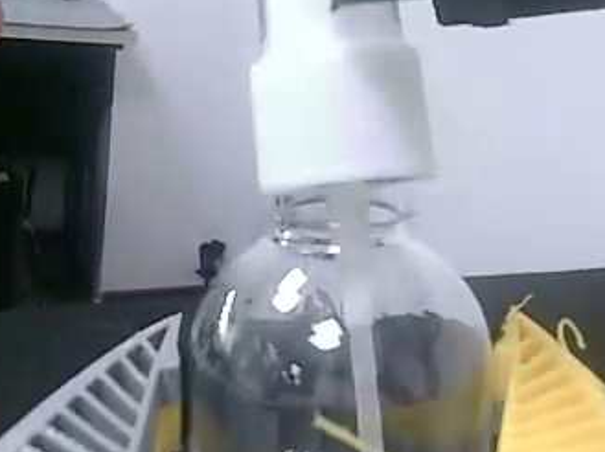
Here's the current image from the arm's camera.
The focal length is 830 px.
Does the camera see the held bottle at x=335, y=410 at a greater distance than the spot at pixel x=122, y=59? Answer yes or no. No
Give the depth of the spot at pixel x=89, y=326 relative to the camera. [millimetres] About 533 mm
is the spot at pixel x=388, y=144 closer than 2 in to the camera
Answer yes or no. No
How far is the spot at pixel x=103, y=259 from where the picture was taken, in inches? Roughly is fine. About 68 in
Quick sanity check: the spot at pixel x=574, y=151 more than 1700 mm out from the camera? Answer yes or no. No
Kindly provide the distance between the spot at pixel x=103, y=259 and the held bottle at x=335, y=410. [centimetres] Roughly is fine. About 169 cm
